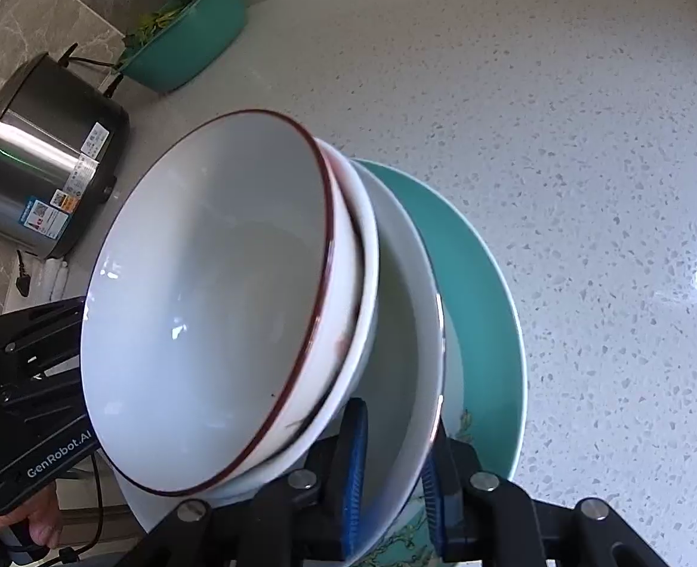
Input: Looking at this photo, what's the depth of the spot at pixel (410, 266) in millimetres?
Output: 93 mm
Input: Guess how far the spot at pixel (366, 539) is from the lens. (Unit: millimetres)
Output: 80 mm
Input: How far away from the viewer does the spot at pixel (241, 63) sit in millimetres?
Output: 332 mm
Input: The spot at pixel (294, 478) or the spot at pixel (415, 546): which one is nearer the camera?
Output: the spot at pixel (294, 478)
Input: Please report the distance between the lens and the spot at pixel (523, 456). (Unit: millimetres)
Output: 131 mm
